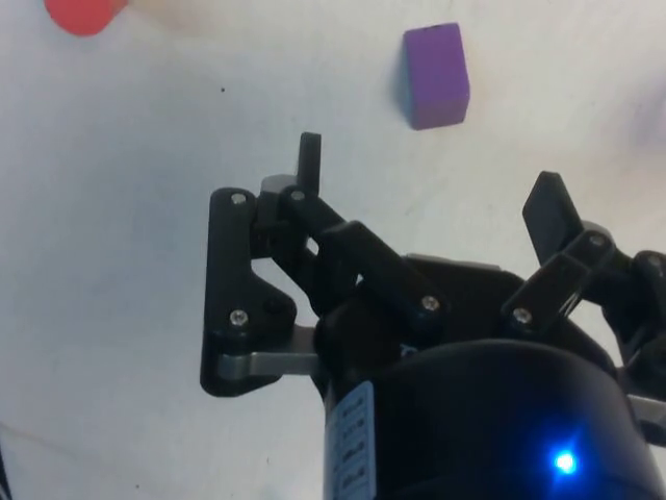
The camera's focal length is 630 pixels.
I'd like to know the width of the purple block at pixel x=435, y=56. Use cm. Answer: 3.0 cm.
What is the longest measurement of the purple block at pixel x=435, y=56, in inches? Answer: 2.1 in.
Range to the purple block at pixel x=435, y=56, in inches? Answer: 12.9 in.
